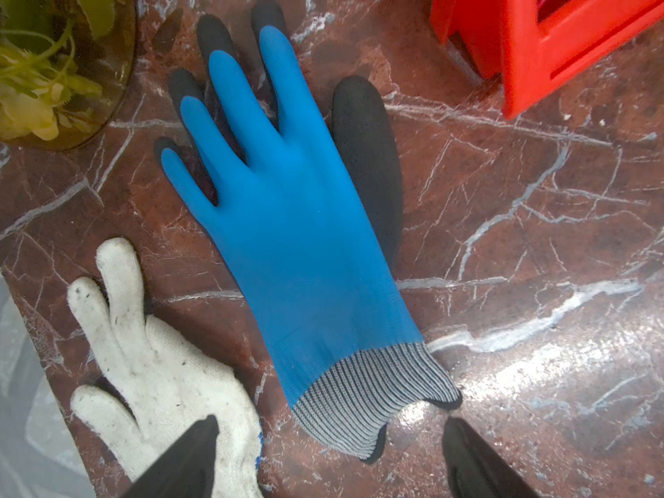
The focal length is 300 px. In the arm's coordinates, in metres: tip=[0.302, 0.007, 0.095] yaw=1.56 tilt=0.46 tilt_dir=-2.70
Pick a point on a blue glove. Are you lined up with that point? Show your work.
Blue glove: at (295, 222)
Going straight down, the gripper lands at: (349, 372)
Gap right in the image ≈ -0.029 m
Gap up in the image ≈ 0.067 m
Image right, in the arm's axes = (cos(yaw), sin(yaw)) = (cos(1.56), sin(1.56)) = (0.011, 1.000)
Image up, in the arm's axes = (-sin(yaw), cos(yaw)) = (-1.000, 0.011)
Move = gap right × image right + gap up × image up = -0.029 × (0.011, 1.000) + 0.067 × (-1.000, 0.011) = (-0.067, -0.028) m
Goal = tip + move = (0.302, 0.007) + (-0.067, -0.028) = (0.235, -0.021) m
Distance to move = √((-0.067)² + (-0.028)²) = 0.073 m
Lined up (within 0.02 m)? 0.073 ≥ 0.02, so no
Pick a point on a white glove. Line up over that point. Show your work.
White glove: at (161, 370)
Going straight down, the gripper lands at: (349, 372)
Gap right in the image ≈ -0.124 m
Gap up in the image ≈ -0.017 m
Image right, in the arm's axes = (cos(yaw), sin(yaw)) = (cos(1.56), sin(1.56)) = (0.011, 1.000)
Image up, in the arm's axes = (-sin(yaw), cos(yaw)) = (-1.000, 0.011)
Move = gap right × image right + gap up × image up = -0.124 × (0.011, 1.000) + (-0.017) × (-1.000, 0.011) = (0.016, -0.124) m
Goal = tip + move = (0.302, 0.007) + (0.016, -0.124) = (0.318, -0.117) m
Distance to move = √(0.016² + (-0.124)²) = 0.125 m
Lined up to begin with (within 0.02 m)? 0.125 ≥ 0.02, so no
